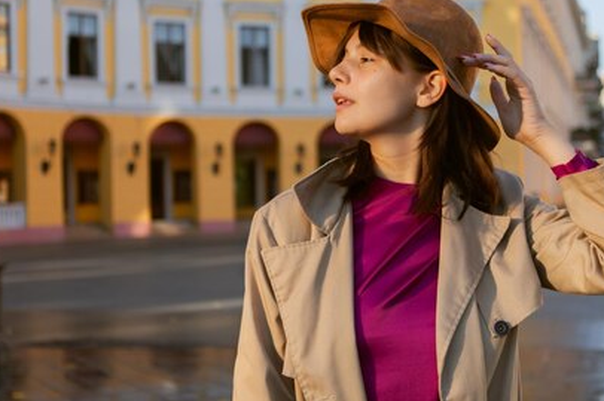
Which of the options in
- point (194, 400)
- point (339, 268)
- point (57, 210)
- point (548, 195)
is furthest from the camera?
point (548, 195)

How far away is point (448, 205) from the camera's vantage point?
2.08 metres

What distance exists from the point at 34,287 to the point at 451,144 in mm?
14676

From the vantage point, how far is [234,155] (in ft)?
111

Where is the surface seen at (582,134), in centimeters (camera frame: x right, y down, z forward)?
(1393, -328, 4699)

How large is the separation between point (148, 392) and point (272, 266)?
212 inches

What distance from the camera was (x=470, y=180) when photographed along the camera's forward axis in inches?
83.7

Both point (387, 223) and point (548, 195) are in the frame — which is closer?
point (387, 223)

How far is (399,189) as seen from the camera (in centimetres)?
215

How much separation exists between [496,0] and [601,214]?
31.9 metres

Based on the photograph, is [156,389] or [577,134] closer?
[156,389]

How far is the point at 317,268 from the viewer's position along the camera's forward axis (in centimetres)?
202

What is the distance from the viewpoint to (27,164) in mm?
28003

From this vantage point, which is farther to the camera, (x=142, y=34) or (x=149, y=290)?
(x=142, y=34)

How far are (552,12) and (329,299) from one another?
4996 cm

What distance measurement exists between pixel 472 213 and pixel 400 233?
6.5 inches

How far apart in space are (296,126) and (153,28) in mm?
5738

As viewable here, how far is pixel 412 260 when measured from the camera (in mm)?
2049

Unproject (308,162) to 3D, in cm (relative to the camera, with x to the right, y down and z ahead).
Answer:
(23, -131, 3304)

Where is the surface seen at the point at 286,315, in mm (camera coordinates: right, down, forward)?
(-32, 241, 2020)

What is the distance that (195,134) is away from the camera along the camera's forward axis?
104 ft

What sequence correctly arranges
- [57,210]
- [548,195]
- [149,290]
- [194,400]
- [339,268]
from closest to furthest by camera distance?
[339,268], [194,400], [149,290], [57,210], [548,195]

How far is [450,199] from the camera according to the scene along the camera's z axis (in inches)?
82.2
